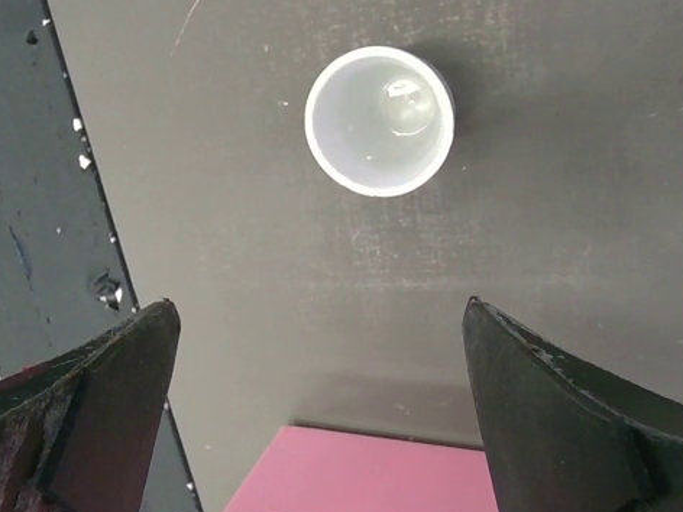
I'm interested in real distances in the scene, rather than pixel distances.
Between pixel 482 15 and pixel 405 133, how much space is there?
0.151ft

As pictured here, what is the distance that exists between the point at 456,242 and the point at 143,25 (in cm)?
15.2

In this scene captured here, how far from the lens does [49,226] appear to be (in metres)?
0.279

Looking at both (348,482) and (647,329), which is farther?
(348,482)

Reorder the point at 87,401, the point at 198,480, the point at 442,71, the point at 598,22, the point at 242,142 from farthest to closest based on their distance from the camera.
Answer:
the point at 198,480 → the point at 242,142 → the point at 442,71 → the point at 598,22 → the point at 87,401

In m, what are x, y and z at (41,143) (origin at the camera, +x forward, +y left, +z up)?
(0.262, 0.142, 0.053)

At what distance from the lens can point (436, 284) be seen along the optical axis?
22.2 centimetres

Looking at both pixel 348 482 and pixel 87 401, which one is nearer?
pixel 87 401

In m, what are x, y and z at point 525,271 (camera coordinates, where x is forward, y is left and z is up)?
(0.208, -0.067, -0.005)

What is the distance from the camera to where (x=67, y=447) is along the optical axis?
0.281 ft

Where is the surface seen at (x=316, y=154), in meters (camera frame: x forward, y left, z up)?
(0.178, 0.008, 0.032)

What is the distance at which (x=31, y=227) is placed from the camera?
283 millimetres

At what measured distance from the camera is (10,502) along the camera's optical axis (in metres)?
0.071

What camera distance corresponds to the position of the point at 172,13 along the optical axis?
21.7cm

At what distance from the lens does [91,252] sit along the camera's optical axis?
0.277 m

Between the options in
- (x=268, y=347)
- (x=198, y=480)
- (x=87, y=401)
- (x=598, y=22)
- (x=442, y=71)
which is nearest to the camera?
(x=87, y=401)

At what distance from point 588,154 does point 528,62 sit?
36 millimetres

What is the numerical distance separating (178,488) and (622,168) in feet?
0.919

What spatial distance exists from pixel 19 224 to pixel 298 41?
0.590 feet

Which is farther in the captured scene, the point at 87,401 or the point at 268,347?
the point at 268,347

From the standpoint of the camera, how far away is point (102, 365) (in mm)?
99

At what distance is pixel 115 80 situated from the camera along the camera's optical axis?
0.238 metres

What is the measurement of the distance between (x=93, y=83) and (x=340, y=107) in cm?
12.8
